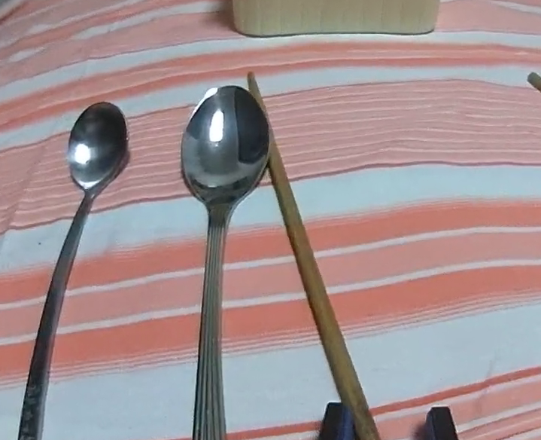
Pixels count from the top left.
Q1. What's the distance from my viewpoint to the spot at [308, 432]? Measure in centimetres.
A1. About 11.8 centimetres

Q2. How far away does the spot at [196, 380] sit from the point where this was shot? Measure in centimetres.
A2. About 13.4 centimetres

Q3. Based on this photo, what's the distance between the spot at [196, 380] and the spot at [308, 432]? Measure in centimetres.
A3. About 3.8 centimetres

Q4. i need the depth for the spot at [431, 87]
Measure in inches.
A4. About 10.2 inches

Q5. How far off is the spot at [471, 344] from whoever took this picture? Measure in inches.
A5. About 5.2 inches

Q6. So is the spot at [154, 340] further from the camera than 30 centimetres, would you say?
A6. No

